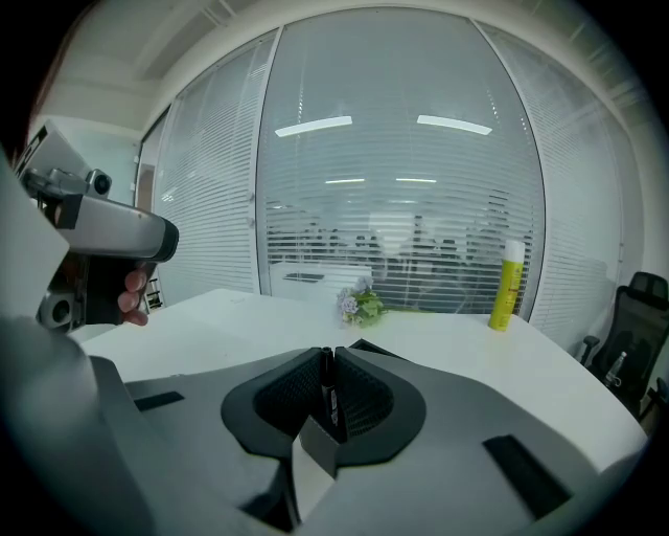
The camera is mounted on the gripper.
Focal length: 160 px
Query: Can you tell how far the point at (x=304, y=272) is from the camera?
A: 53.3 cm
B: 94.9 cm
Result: A
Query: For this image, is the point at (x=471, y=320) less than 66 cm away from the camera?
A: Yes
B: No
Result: A
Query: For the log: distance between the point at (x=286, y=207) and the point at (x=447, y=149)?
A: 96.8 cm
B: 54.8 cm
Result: B
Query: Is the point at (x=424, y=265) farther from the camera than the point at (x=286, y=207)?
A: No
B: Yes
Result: A
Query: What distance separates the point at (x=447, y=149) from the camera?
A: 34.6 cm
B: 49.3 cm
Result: A
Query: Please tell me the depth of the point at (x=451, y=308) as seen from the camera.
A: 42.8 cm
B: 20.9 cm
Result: A
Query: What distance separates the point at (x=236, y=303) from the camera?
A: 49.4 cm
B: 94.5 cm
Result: A
